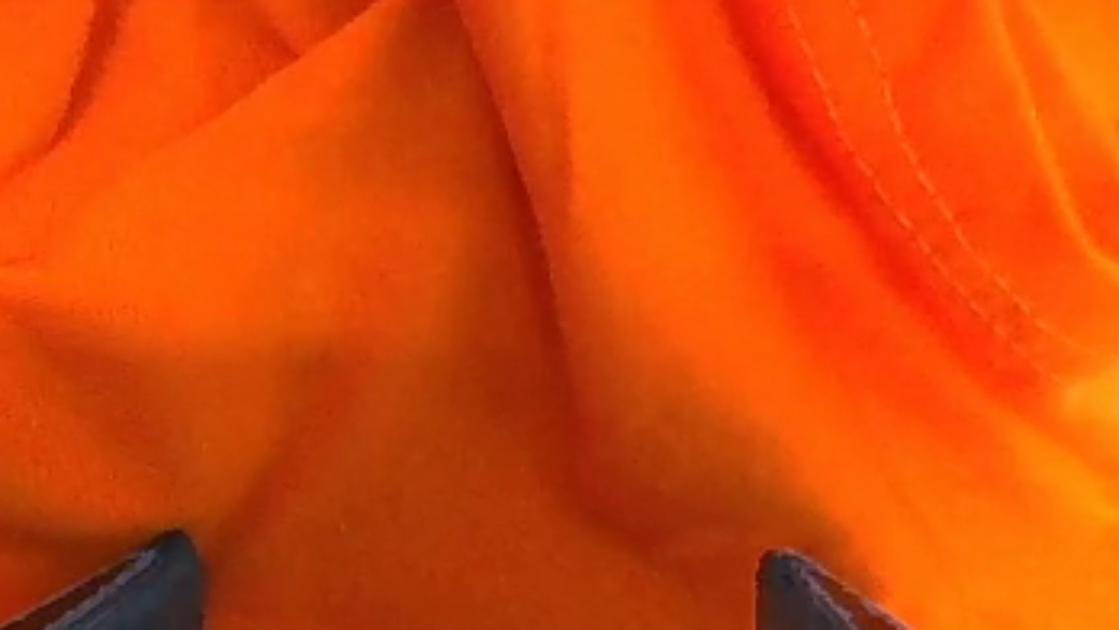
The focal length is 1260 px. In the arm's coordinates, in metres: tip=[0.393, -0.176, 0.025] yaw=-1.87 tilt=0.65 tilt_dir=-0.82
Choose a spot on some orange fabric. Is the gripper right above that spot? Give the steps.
Orange fabric: pixel (496, 136)
Where the gripper would land: (466, 575)
Offset right in the picture ≈ 0.005 m
Offset up in the picture ≈ 0.051 m
Picture right, in the arm's axes = (cos(yaw), sin(yaw)) = (cos(-1.87), sin(-1.87)) = (-0.295, -0.956)
Picture up, in the arm's axes = (-sin(yaw), cos(yaw)) = (0.956, -0.295)
Move = offset right × picture right + offset up × picture up = 0.005 × (-0.295, -0.956) + 0.051 × (0.956, -0.295) = (0.047, -0.020) m
New position = tip + move = (0.393, -0.176) + (0.047, -0.020) = (0.440, -0.196) m
Distance to move = √(0.047² + (-0.020)²) = 0.051 m
Lined up (within 0.02 m)? 0.051 ≥ 0.02, so no
